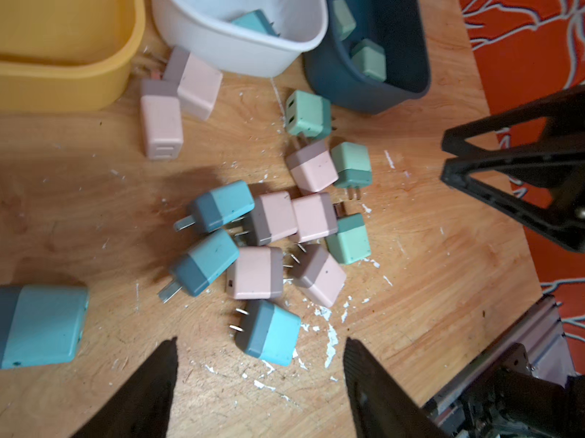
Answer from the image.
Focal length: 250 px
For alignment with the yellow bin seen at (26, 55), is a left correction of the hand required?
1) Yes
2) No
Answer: 1) Yes
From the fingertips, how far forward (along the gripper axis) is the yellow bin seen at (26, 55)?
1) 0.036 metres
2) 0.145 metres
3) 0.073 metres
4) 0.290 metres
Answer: 2) 0.145 metres
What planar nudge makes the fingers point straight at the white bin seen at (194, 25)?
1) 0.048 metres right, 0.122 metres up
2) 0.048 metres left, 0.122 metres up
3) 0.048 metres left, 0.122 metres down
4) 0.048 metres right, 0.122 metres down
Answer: 2) 0.048 metres left, 0.122 metres up
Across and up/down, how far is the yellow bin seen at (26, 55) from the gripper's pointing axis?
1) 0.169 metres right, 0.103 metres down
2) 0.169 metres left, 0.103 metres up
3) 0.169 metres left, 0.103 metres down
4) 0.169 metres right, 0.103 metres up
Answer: 2) 0.169 metres left, 0.103 metres up
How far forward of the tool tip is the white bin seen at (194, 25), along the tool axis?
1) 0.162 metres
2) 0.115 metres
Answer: 1) 0.162 metres
